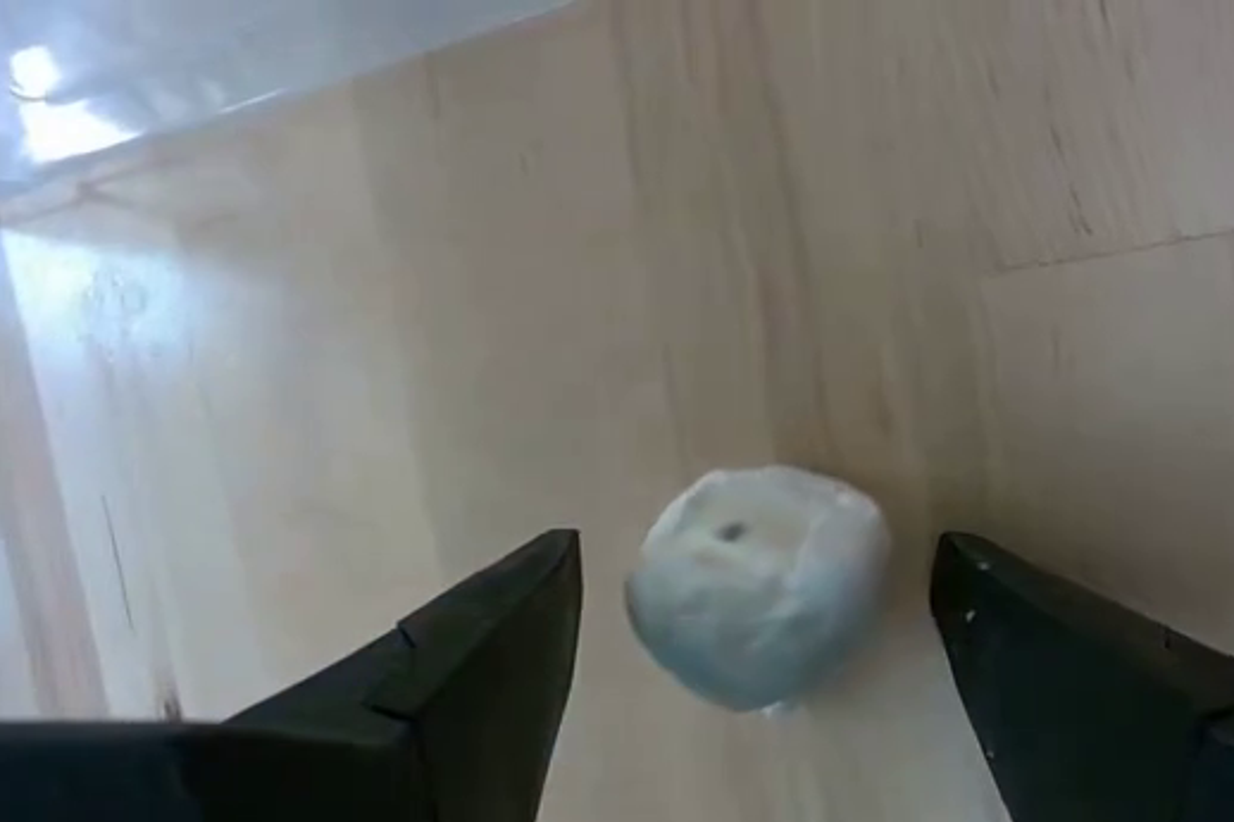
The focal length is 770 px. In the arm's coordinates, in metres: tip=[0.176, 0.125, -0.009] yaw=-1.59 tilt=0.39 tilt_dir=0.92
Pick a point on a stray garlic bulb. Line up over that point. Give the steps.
Stray garlic bulb: at (761, 584)
Where the gripper would land: (772, 570)
Offset right in the picture ≈ 0.001 m
Offset up in the picture ≈ 0.001 m
Picture right, in the arm's axes = (cos(yaw), sin(yaw)) = (cos(-1.59), sin(-1.59)) = (-0.019, -1.000)
Picture up, in the arm's axes = (-sin(yaw), cos(yaw)) = (1.000, -0.019)
Move = offset right × picture right + offset up × picture up = 0.001 × (-0.019, -1.000) + 0.001 × (1.000, -0.019) = (0.001, -0.001) m
Goal = tip + move = (0.176, 0.125) + (0.001, -0.001) = (0.177, 0.124) m
Length of the move = √(0.001² + (-0.001)²) = 0.001 m
Lined up already (within 0.02 m)? 0.001 < 0.02, so yes
